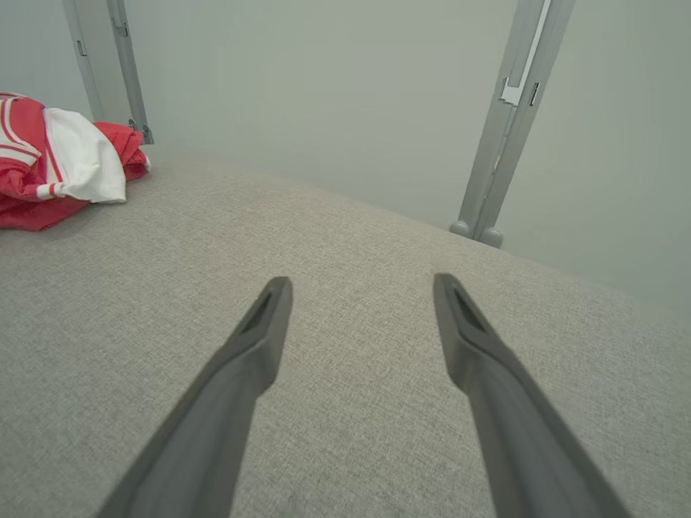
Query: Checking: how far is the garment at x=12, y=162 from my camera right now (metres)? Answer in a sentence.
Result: The depth is 0.297 metres.
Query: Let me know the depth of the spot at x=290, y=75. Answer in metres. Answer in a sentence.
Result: It's roughly 0.746 metres from the lens.
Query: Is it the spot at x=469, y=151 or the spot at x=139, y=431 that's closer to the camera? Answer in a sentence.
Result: That's the spot at x=139, y=431.
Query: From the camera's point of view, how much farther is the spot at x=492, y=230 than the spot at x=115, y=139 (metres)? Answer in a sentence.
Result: Depth difference is 0.299 metres.
